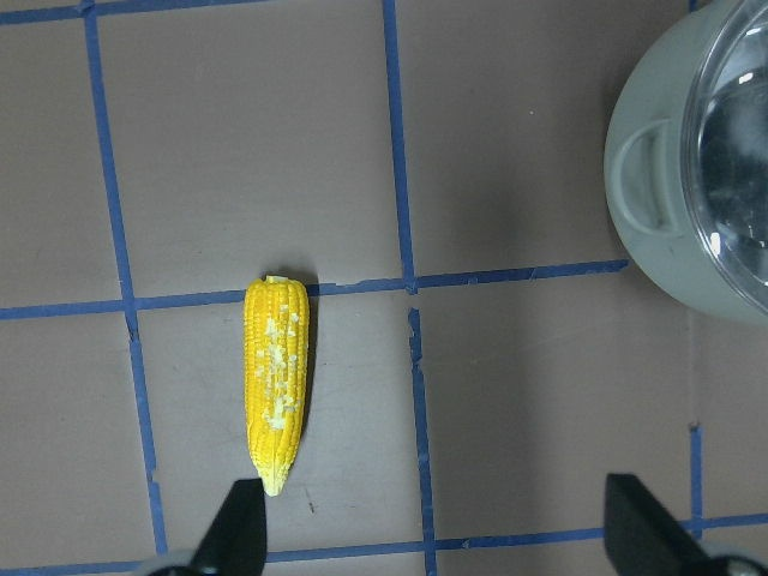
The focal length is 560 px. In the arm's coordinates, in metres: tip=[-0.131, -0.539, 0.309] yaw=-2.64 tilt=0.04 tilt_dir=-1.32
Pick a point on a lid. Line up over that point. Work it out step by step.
Lid: pixel (726, 113)
Where the gripper would land: (401, 328)
Offset right in the image ≈ 0.243 m
Offset up in the image ≈ 0.164 m
Image right, in the arm's axes = (cos(yaw), sin(yaw)) = (cos(-2.64), sin(-2.64)) = (-0.877, -0.481)
Image up, in the arm's axes = (-sin(yaw), cos(yaw)) = (0.481, -0.877)
Move = offset right * image right + offset up * image up = 0.243 * (-0.877, -0.481) + 0.164 * (0.481, -0.877) = (-0.134, -0.261) m
Target = tip + move = (-0.131, -0.539) + (-0.134, -0.261) = (-0.265, -0.800) m
Distance to move = sqrt((-0.134)^2 + (-0.261)^2) = 0.293 m
Lined up before moving (within 0.02 m)? 0.293 >= 0.02, so no
